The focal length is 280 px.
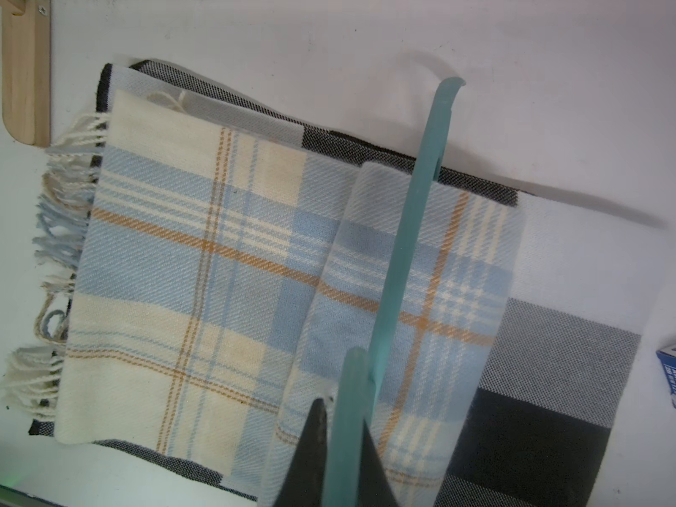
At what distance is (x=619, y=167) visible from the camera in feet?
0.727

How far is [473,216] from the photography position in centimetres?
19.3

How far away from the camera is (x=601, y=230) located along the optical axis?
219 mm

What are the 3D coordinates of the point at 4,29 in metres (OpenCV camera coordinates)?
(-0.268, -0.169, 0.224)

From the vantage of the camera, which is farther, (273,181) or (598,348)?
(598,348)

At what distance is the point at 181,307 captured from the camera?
0.216m

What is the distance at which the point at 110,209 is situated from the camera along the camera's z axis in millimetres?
199

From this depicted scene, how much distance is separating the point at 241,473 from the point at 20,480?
0.220 metres

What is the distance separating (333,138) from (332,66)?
0.181 ft

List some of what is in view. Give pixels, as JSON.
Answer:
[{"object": "teal hanger", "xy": [410, 228]}]

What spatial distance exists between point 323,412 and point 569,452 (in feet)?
0.861

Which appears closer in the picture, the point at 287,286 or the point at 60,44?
the point at 287,286

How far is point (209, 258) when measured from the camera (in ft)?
0.690

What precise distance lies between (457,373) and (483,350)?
2.4cm

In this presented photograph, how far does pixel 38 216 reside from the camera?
24.6 centimetres

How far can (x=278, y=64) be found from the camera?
0.228 metres

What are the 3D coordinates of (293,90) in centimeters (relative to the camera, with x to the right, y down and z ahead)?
(-3.6, -12.4, 22.9)

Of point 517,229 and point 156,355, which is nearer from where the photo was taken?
point 517,229
